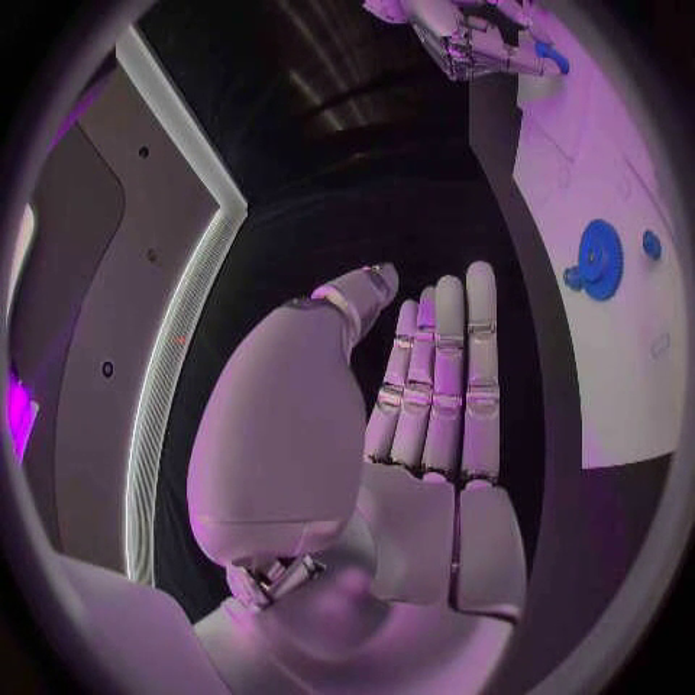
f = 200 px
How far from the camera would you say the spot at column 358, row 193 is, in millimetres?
Approximately 874 mm

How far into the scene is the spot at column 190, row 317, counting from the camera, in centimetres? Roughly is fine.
Approximately 105 cm

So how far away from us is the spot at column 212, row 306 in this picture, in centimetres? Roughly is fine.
Approximately 106 cm

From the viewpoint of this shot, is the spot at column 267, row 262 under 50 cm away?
No

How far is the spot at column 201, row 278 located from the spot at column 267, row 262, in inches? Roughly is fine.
Approximately 24 in

